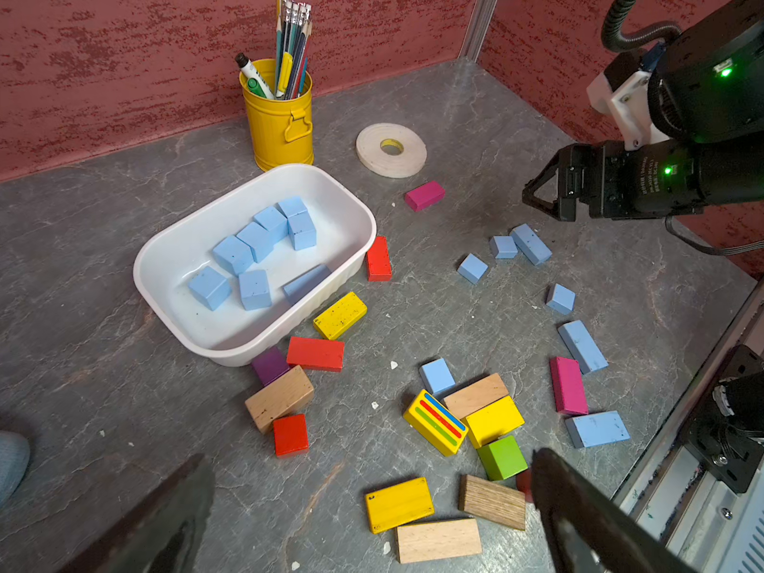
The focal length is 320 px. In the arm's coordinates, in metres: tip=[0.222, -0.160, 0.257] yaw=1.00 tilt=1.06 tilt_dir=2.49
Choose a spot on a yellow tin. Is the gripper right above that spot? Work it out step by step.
Yellow tin: pixel (282, 129)
Spot straight below the gripper: (337, 496)
Offset right in the picture: about -0.100 m
Offset up in the picture: about 0.389 m
Picture right, in the arm's axes = (cos(yaw), sin(yaw)) = (cos(1.00), sin(1.00)) = (0.540, 0.841)
Picture up, in the arm's axes = (-sin(yaw), cos(yaw)) = (-0.841, 0.540)
Move = offset right * picture right + offset up * picture up = -0.100 * (0.540, 0.841) + 0.389 * (-0.841, 0.540) = (-0.381, 0.126) m
New position = tip + move = (0.222, -0.160) + (-0.381, 0.126) = (-0.159, -0.034) m
Distance to move = sqrt((-0.381)^2 + 0.126^2) = 0.401 m
Lined up (within 0.02 m)? 0.401 >= 0.02, so no
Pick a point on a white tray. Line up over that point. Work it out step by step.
White tray: pixel (140, 263)
Spot straight below the gripper: (337, 496)
Offset right in the picture: about -0.210 m
Offset up in the picture: about 0.183 m
Picture right, in the arm's axes = (cos(yaw), sin(yaw)) = (cos(1.00), sin(1.00)) = (0.540, 0.841)
Picture up, in the arm's axes = (-sin(yaw), cos(yaw)) = (-0.841, 0.540)
Move = offset right * picture right + offset up * picture up = -0.210 * (0.540, 0.841) + 0.183 * (-0.841, 0.540) = (-0.267, -0.078) m
New position = tip + move = (0.222, -0.160) + (-0.267, -0.078) = (-0.045, -0.238) m
Distance to move = sqrt((-0.267)^2 + (-0.078)^2) = 0.278 m
Lined up before the move (within 0.02 m)? 0.278 >= 0.02, so no
